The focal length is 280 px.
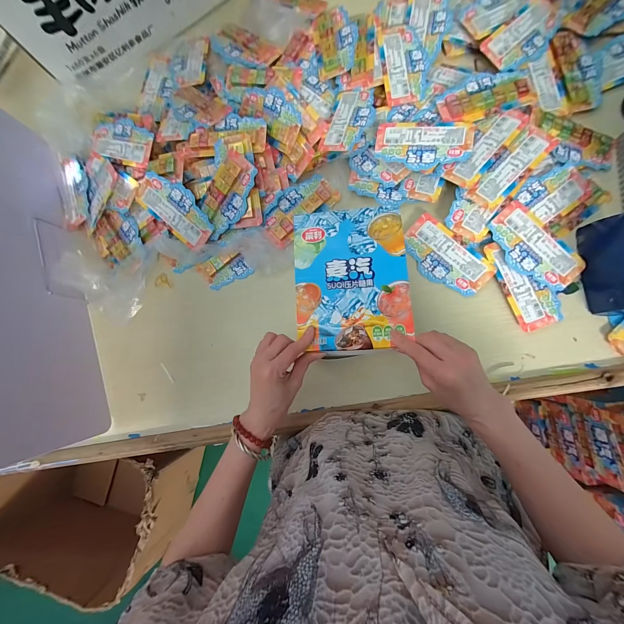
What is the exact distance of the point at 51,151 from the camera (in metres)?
0.537

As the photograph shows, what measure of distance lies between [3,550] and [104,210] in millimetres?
1206

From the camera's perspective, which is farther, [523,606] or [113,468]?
[113,468]

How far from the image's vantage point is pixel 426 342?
32.5 centimetres

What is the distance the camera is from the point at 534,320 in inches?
16.45

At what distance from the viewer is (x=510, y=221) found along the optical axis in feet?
1.392

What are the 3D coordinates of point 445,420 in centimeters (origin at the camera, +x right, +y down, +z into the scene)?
(19.5, 15.7, 40.0)

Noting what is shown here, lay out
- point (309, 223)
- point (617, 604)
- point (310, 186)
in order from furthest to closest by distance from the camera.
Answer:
point (310, 186), point (309, 223), point (617, 604)

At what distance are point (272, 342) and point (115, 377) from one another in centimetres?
33.7

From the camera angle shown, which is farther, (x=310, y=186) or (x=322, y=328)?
(x=310, y=186)

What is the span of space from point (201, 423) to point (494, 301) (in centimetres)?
52.2

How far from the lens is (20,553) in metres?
0.927

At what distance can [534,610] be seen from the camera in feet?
0.537

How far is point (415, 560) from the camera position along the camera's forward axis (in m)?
0.188

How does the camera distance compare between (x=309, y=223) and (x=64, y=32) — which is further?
(x=64, y=32)

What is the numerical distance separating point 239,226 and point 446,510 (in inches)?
18.48

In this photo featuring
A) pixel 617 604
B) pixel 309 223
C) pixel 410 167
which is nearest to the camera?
pixel 617 604

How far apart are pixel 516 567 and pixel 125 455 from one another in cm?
53.0

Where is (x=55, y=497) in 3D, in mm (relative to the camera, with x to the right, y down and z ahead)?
(-952, 689, 1023)

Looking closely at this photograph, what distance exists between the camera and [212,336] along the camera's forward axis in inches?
19.42

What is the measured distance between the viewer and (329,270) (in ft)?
1.239

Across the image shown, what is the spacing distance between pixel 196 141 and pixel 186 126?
0.042 meters

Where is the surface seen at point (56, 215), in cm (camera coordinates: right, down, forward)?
(-47.4, -18.0, 51.1)
